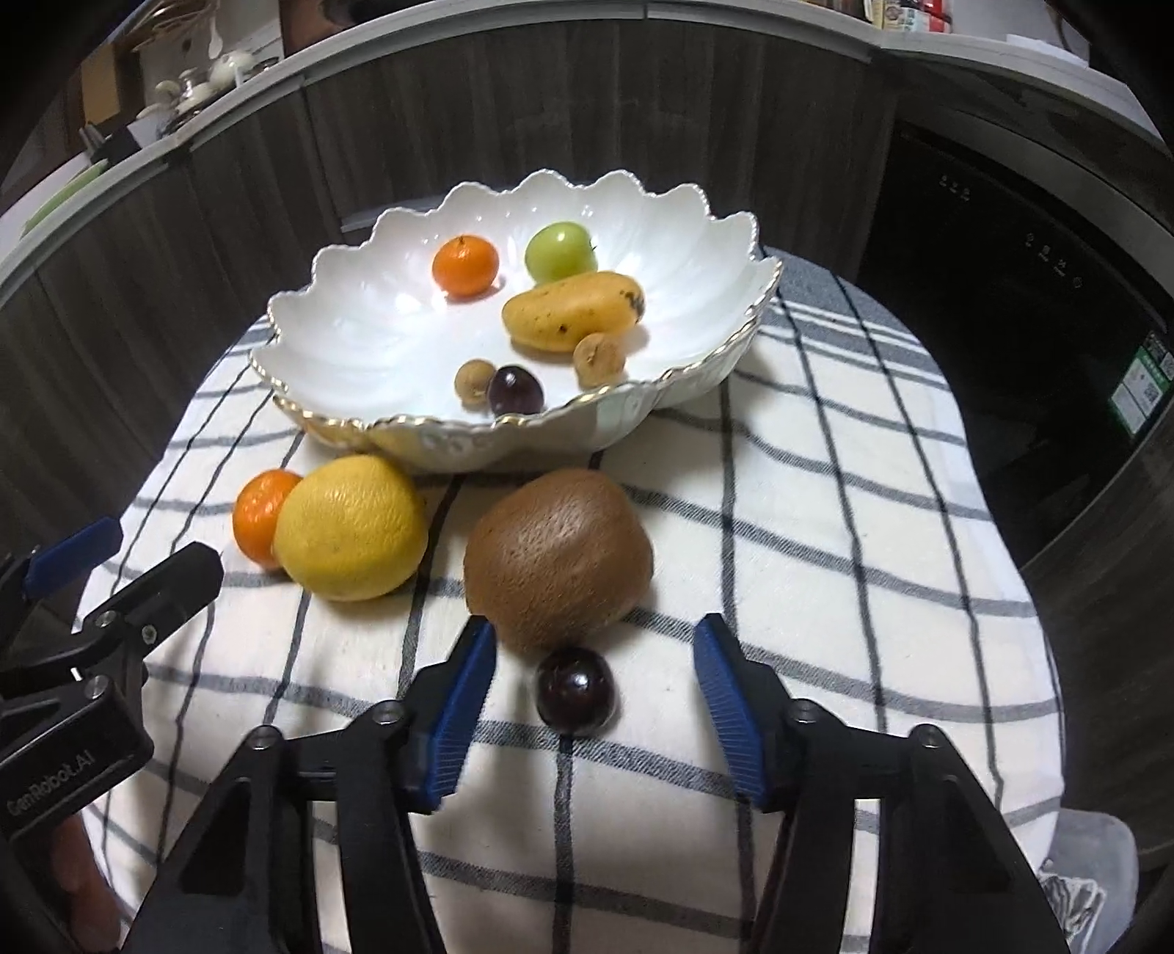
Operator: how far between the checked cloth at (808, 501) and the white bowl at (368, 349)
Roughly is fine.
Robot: 27 centimeters
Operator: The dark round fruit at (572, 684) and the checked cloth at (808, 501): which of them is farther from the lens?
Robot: the checked cloth
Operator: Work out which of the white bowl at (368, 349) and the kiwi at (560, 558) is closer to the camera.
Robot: the kiwi
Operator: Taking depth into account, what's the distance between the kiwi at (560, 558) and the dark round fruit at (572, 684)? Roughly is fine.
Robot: 4 centimeters
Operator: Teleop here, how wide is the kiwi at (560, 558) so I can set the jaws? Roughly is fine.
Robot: 6 centimeters
